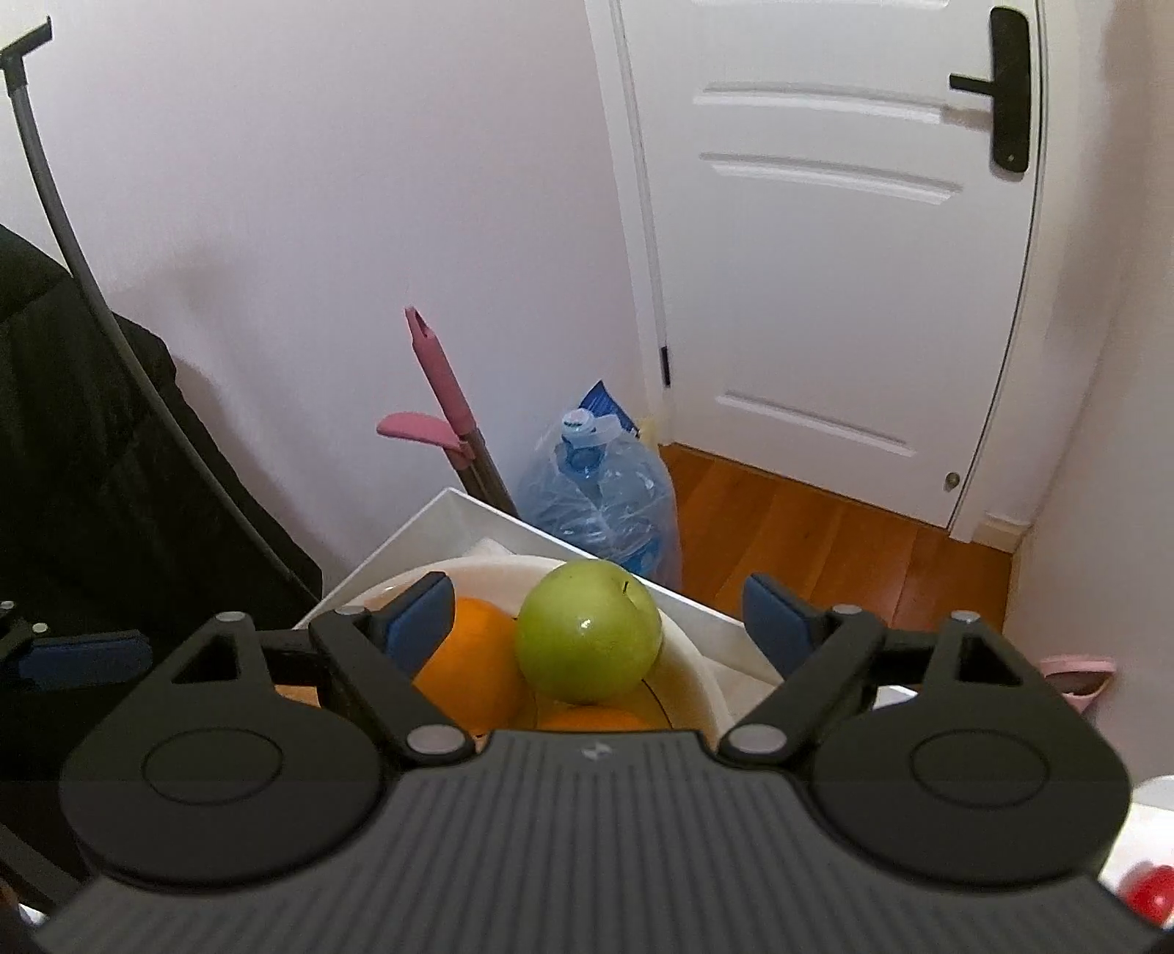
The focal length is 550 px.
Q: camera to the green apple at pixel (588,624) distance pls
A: 16.9 cm
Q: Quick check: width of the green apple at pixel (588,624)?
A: 5.0 cm
